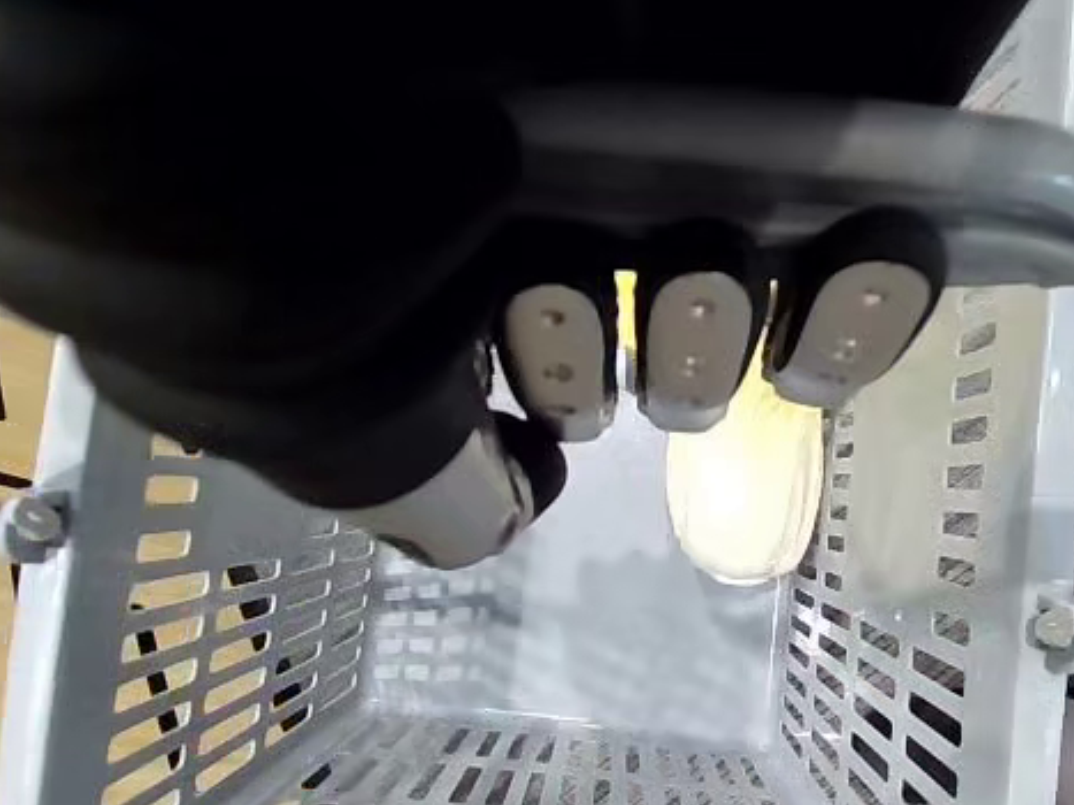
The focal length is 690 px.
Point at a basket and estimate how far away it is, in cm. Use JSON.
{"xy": [297, 750], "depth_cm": 28.4}
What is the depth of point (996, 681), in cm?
15.9
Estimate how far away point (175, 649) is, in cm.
21.9
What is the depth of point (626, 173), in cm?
6.5
